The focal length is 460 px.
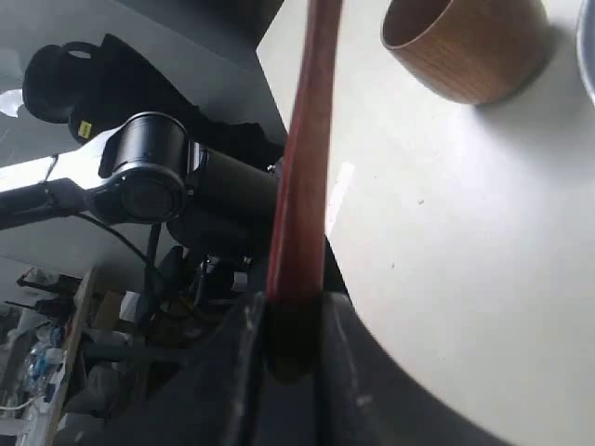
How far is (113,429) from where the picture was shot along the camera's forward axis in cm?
6.1

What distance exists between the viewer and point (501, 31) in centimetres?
24.0

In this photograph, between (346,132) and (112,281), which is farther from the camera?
(112,281)

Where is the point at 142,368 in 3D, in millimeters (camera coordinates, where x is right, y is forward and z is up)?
(-808, 2437, -871)

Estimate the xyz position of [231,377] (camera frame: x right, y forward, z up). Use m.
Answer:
(-0.011, 0.077, -0.029)

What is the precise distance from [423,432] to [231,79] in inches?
69.04

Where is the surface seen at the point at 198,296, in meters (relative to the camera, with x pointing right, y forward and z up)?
(-0.102, 0.482, -0.098)

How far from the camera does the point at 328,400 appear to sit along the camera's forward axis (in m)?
0.094

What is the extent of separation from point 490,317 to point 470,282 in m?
0.023

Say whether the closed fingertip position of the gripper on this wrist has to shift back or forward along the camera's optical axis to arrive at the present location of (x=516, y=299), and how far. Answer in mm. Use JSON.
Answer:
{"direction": "forward", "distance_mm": 109}

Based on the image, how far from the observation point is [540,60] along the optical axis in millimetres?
263

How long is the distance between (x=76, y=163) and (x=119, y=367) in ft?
9.483

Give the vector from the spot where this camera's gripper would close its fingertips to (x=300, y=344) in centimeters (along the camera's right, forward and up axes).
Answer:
(0.2, -1.2, -0.1)

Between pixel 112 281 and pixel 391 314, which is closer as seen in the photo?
pixel 391 314

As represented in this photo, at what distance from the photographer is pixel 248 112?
5.697ft

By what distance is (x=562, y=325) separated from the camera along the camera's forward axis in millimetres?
206

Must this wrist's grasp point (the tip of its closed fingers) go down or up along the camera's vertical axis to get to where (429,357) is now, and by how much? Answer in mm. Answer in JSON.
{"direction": "down", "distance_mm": 55}

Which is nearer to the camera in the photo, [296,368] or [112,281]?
[296,368]

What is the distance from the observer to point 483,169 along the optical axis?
277 mm

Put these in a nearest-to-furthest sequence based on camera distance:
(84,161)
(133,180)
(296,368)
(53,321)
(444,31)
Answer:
(296,368)
(444,31)
(133,180)
(84,161)
(53,321)

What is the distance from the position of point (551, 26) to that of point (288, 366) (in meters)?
0.270

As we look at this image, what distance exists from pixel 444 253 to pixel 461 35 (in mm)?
123

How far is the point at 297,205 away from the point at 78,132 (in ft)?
3.091

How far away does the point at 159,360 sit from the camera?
2.034 m

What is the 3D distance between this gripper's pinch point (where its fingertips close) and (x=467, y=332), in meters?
0.159

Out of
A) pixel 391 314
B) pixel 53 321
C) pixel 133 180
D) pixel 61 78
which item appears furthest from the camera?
pixel 53 321

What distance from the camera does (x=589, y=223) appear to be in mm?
213
